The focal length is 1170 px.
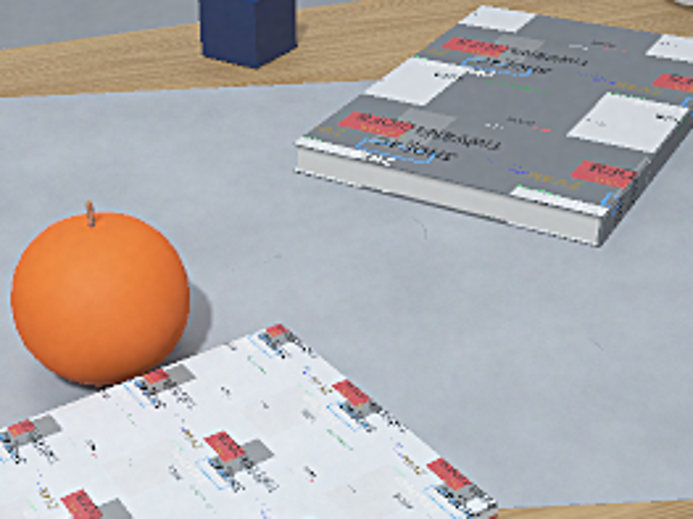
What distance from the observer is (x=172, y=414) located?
408mm

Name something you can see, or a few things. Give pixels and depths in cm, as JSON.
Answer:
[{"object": "block", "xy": [249, 19], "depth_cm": 73.3}]

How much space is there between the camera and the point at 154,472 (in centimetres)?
38.1

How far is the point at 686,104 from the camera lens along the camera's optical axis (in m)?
0.66

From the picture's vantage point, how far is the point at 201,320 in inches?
19.70

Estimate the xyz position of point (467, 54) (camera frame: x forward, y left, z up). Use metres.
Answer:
(0.723, -0.072, 0.123)

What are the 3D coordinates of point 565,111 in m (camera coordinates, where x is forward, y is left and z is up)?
(0.648, -0.116, 0.078)

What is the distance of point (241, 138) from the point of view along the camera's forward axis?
2.165ft

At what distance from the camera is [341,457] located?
39.0 cm

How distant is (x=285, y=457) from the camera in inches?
15.32

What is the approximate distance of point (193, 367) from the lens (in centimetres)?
43.3
